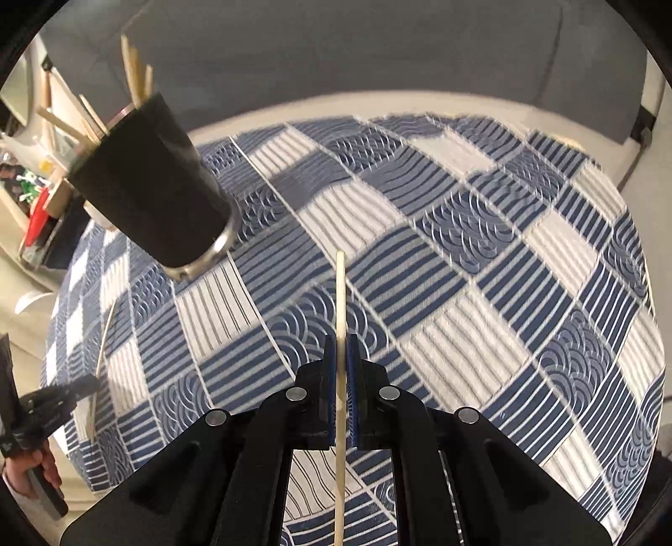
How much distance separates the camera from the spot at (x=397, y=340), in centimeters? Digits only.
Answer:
17.3
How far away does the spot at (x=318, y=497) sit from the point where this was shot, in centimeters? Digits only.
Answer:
13.1
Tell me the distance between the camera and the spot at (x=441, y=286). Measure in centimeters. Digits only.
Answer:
18.3
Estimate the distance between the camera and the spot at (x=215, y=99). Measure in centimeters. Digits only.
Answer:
34.7
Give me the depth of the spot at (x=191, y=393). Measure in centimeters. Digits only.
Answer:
18.3
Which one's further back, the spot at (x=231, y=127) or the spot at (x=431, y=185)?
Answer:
spot at (x=231, y=127)
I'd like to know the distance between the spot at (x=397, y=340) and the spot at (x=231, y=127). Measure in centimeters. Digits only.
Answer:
43.4
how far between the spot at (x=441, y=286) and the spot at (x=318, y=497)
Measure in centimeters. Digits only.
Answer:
18.0
